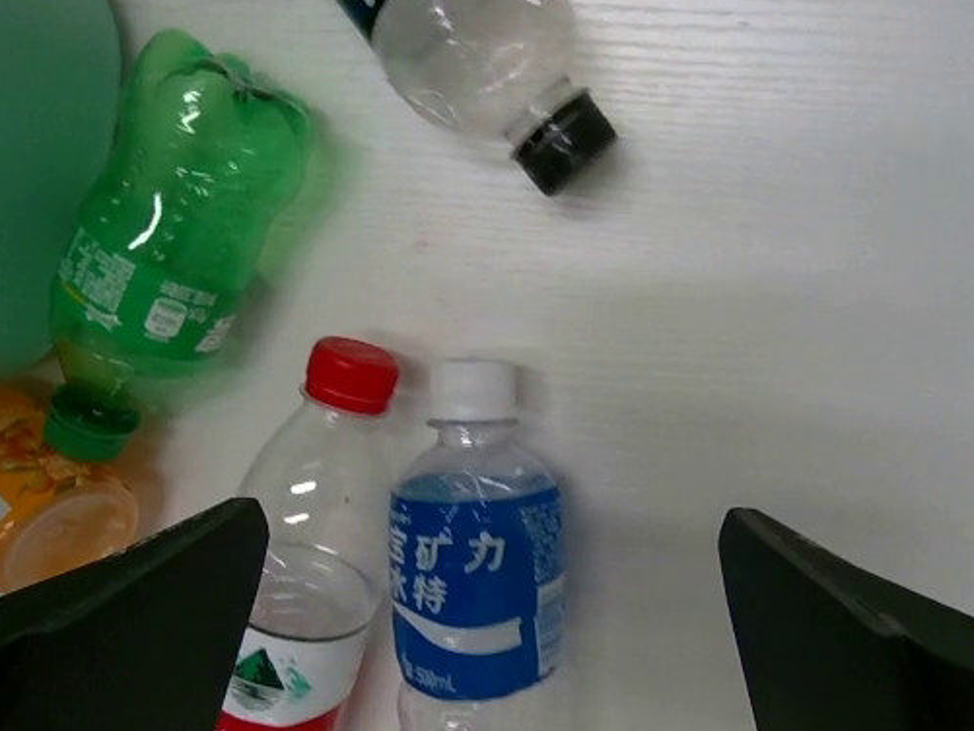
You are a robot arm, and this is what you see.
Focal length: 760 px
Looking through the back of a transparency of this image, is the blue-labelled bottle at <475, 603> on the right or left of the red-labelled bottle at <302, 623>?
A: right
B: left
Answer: B
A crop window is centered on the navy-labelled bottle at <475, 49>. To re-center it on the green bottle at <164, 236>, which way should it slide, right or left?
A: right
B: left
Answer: B
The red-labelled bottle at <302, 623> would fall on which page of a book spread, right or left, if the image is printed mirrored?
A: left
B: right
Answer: B
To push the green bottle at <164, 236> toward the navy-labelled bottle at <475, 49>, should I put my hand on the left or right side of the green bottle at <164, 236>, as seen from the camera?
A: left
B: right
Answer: A
